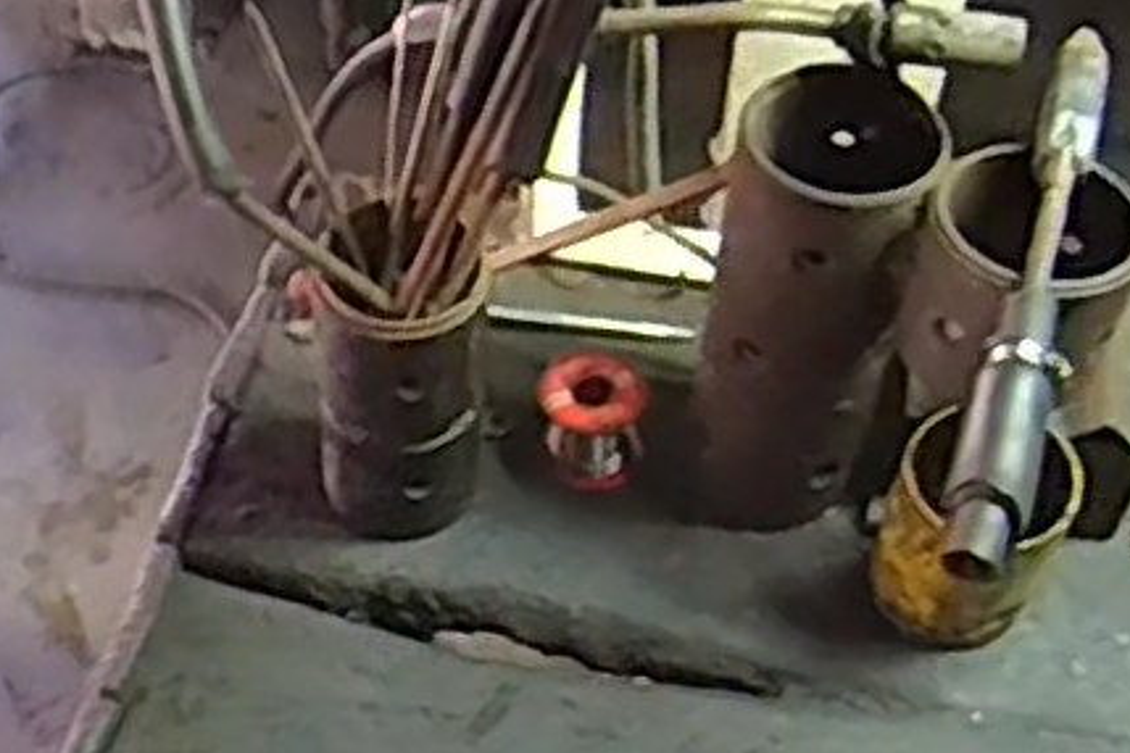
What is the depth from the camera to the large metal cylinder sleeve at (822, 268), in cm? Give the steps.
Opposite edges: (858, 63), (772, 528)
Actual span parallel to the image plane ≈ 22.4 cm
Span in pixels = √((858 - 772)² + (528 - 63)²) = 473 px
Focal length ≈ 1700 px
Depth = focal length × actual span / span in pixels = 1700 × 22.4 / 473 = 80.5 cm
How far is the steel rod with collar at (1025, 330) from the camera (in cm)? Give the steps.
Opposite edges: (1095, 30), (969, 579)
Actual span parallel to the image plane ≈ 21.4 cm
Span in pixels = √((1095 - 969)² + (579 - 30)²) = 563 px
Depth = focal length × actual span / span in pixels = 1700 × 21.4 / 563 = 64.6 cm
